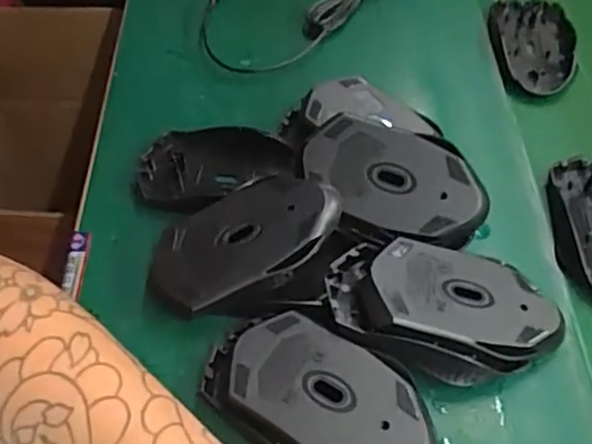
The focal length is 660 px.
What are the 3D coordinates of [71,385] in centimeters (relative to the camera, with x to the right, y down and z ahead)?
(-9.8, 7.2, 29.2)

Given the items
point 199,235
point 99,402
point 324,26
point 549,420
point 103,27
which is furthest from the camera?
point 103,27

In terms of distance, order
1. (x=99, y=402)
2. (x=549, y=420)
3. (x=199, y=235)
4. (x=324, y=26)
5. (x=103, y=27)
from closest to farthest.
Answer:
1. (x=99, y=402)
2. (x=549, y=420)
3. (x=199, y=235)
4. (x=324, y=26)
5. (x=103, y=27)

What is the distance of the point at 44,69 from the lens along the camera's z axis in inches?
37.31

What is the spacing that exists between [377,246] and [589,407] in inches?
5.67

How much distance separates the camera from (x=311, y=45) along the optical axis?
0.522 meters

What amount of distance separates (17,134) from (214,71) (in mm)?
650

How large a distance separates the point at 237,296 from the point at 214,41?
0.263 m

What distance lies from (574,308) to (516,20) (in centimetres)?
27.0

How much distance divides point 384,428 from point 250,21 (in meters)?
0.360

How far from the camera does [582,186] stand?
1.465ft

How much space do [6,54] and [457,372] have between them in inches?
32.86

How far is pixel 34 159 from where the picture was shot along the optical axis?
107.4 cm

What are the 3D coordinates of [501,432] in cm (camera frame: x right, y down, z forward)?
(10.8, 11.0, 34.5)

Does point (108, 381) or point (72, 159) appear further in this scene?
point (72, 159)

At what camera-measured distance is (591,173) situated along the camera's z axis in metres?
0.450

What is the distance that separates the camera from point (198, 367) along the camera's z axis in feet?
1.200

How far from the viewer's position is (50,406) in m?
0.291

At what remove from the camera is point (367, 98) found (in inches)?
17.83

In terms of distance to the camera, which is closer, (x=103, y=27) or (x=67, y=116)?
(x=103, y=27)

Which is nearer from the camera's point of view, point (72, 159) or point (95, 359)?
point (95, 359)

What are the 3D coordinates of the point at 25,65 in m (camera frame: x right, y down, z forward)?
(-0.385, -0.223, 0.950)

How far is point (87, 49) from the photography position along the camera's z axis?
892 millimetres
